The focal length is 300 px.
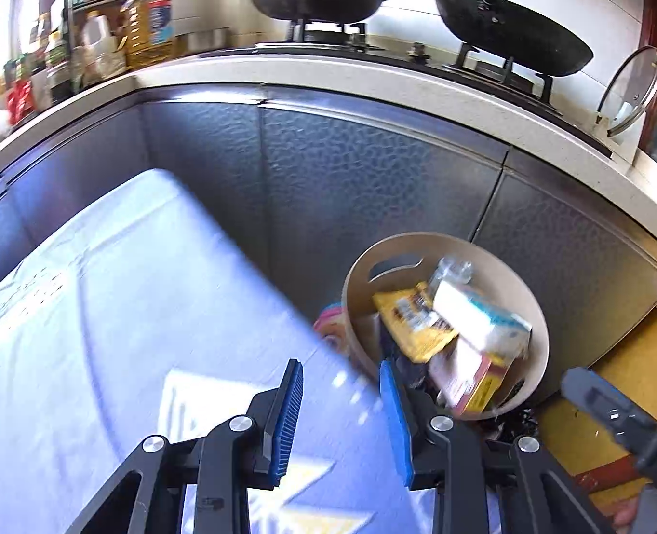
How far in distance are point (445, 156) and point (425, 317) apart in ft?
0.70

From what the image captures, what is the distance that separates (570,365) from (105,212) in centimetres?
79.2

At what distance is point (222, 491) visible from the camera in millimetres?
48

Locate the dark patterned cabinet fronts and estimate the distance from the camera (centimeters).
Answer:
[368,177], 42.5 centimeters

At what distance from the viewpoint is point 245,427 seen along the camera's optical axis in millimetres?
71

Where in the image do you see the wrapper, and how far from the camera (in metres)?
[412,327], 0.268 metres

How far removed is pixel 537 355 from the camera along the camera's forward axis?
0.747 ft

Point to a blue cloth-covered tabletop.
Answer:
(103, 298)

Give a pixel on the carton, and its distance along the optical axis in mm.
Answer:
(480, 322), 223 mm

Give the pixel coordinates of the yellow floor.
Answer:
(634, 369)

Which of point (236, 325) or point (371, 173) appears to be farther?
point (371, 173)

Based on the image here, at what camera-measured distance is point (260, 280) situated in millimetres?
209

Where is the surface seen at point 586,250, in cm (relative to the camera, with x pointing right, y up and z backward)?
(36.6, 3.4, -30.2)

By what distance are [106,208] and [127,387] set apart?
0.715ft

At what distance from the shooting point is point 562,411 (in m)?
0.46

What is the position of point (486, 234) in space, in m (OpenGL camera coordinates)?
(0.227, 0.050, -0.383)

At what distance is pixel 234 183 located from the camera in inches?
22.14

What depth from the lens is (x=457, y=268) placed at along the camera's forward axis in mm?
315

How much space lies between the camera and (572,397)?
0.10 metres

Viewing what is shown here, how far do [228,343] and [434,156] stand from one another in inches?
13.23

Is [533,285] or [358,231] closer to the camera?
[533,285]

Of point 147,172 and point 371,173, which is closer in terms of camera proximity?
point 147,172
